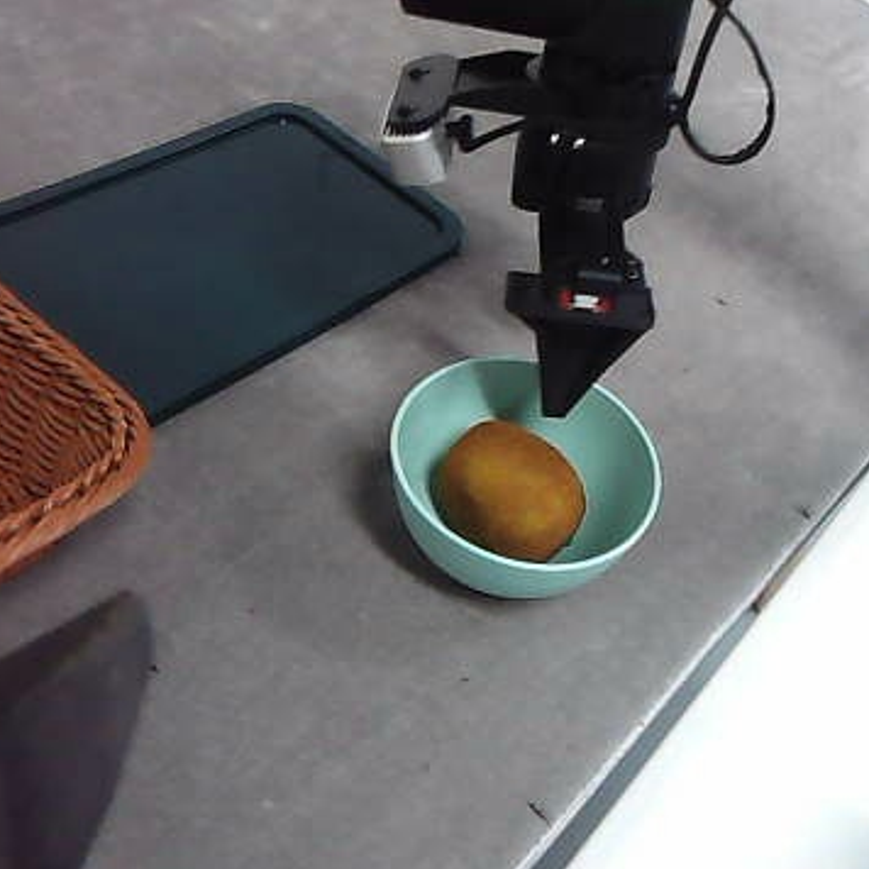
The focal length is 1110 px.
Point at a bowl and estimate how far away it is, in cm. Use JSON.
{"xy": [604, 440], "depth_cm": 52.6}
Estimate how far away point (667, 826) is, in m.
0.438
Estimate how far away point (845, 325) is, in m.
0.706
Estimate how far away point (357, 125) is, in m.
0.726
